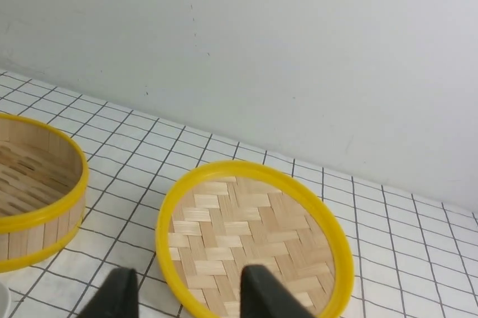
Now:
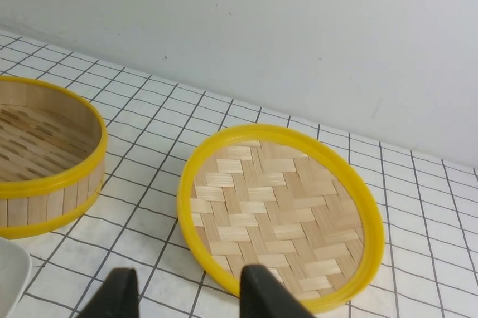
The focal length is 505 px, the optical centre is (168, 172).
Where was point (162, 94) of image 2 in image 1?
[143, 129]
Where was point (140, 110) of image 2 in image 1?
[121, 145]
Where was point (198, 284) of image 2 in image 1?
[175, 317]
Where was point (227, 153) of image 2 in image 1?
[204, 189]
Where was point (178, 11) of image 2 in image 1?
[158, 50]
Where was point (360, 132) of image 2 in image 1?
[333, 167]
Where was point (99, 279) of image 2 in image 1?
[78, 313]
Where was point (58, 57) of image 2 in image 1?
[42, 92]
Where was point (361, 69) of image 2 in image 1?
[333, 107]
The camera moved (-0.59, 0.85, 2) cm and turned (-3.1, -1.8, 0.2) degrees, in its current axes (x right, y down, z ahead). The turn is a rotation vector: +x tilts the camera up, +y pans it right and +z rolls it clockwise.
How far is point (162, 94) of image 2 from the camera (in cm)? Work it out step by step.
In image 1: (143, 129)
Lens distortion: small
With the camera's turn undone = (143, 129) rotated by (3.1, 1.8, -0.2) degrees = (159, 101)
Shift in y = 101 − 94 = 7 px, too small to triangulate
Depth ≈ 82.5 cm
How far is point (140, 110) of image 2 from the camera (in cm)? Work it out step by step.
In image 1: (121, 145)
Lens distortion: small
With the camera's turn undone = (121, 145) rotated by (3.1, 1.8, -0.2) degrees = (137, 118)
Shift in y = 118 − 110 = 8 px, too small to triangulate
Depth ≈ 76.5 cm
